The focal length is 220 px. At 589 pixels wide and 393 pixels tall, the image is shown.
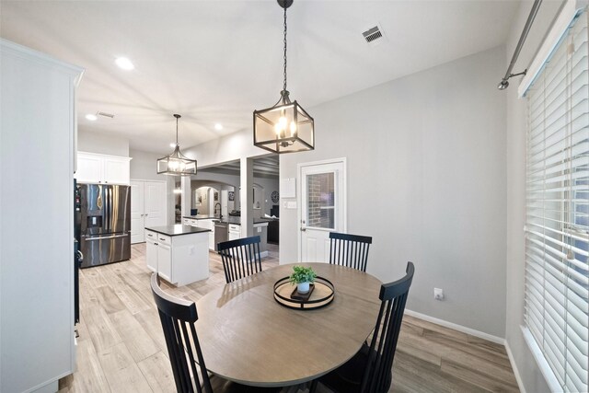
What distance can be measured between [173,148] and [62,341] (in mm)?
5626

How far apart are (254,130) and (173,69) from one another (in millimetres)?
1796

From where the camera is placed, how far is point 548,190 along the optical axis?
1.18m

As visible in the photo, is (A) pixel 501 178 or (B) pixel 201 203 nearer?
(A) pixel 501 178

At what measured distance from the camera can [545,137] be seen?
1.29 meters

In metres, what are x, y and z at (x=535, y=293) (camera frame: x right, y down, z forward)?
(1.56, 0.63, 1.41)

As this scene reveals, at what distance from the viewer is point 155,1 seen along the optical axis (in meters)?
1.69

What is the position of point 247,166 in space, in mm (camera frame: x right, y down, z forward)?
(-1020, -654, 4688)

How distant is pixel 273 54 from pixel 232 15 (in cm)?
59

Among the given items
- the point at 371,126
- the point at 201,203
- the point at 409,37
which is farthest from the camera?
the point at 201,203

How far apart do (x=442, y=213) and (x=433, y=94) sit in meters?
1.36

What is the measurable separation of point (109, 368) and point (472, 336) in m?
3.43

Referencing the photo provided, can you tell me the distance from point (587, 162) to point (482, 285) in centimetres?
180

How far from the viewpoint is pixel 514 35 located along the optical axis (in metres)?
1.84

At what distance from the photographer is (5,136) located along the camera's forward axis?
148cm

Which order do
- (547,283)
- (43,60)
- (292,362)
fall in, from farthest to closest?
(43,60) → (547,283) → (292,362)

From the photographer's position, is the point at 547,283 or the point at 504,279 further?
the point at 504,279

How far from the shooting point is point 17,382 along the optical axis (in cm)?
149

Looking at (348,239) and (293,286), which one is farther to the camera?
(348,239)

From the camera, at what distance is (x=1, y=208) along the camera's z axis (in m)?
1.45

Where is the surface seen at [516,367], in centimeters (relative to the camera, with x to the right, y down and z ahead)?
(177, 136, 173)

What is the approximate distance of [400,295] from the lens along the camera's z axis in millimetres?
1039

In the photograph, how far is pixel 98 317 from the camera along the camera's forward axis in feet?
8.56
